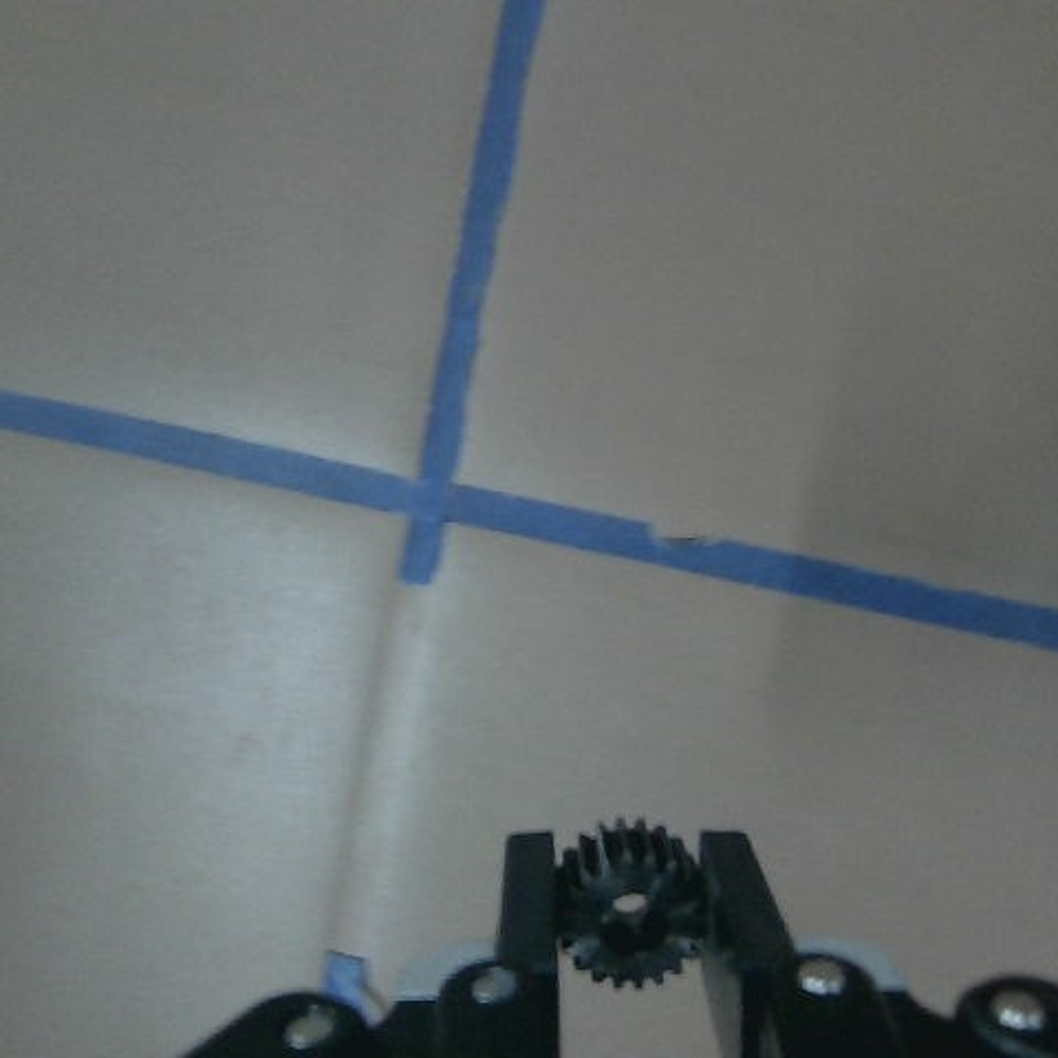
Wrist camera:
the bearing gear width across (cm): 1.9
